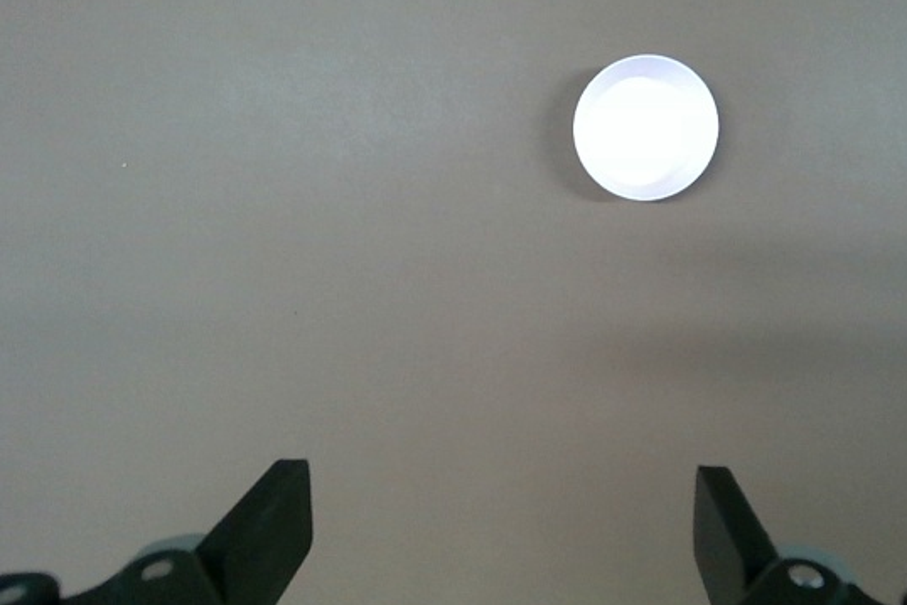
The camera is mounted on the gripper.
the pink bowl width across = 125 mm
